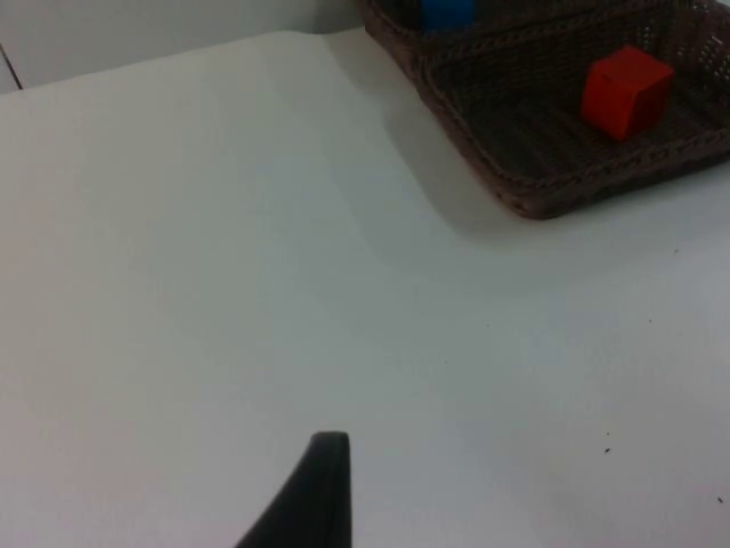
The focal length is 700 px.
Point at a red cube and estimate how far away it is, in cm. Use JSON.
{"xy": [624, 93], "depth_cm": 55.8}
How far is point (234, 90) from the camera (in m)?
0.683
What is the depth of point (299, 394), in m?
0.459
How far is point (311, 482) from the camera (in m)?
0.095
